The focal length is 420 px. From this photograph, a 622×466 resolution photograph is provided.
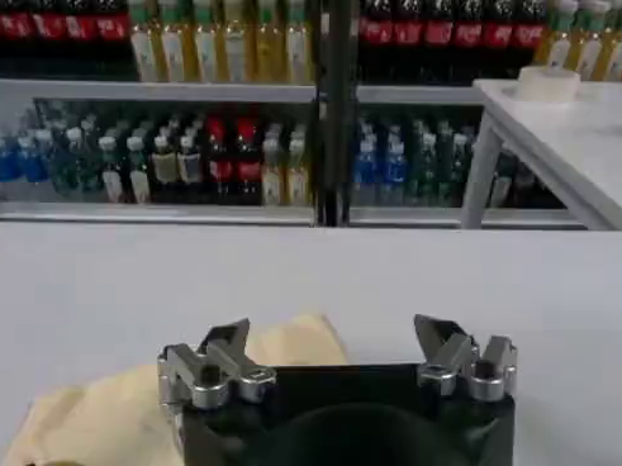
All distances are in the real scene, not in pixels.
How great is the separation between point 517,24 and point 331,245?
0.920 meters

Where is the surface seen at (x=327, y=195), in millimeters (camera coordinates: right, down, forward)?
(45, -100, 1133)

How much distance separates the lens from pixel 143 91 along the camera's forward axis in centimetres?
102.5

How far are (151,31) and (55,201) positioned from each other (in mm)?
557

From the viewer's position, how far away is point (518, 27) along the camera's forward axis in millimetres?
962

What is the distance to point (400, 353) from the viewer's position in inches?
9.66

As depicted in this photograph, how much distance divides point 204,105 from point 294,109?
0.875 feet

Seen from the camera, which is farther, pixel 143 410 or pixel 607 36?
pixel 607 36

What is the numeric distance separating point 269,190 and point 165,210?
28.8 centimetres

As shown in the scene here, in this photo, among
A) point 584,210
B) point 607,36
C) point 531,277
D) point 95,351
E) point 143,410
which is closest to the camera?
point 143,410

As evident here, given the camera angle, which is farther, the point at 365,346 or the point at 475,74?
the point at 475,74

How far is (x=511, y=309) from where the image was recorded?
0.278m

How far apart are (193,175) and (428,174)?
0.637 metres

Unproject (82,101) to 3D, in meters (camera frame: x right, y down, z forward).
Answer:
(-0.686, -0.393, 1.282)

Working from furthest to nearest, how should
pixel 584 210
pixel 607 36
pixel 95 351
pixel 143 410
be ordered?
pixel 607 36, pixel 584 210, pixel 95 351, pixel 143 410

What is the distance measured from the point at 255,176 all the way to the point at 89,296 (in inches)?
34.82

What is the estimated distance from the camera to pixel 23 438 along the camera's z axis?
0.200 metres

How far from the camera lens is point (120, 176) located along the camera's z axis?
3.817 feet

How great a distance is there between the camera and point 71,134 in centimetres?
110.5

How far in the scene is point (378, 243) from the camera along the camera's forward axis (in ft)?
1.121

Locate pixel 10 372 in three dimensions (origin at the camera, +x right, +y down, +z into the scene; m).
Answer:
(-0.165, 0.077, 0.233)

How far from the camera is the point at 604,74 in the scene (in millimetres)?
999

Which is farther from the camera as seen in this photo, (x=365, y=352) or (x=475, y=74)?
(x=475, y=74)
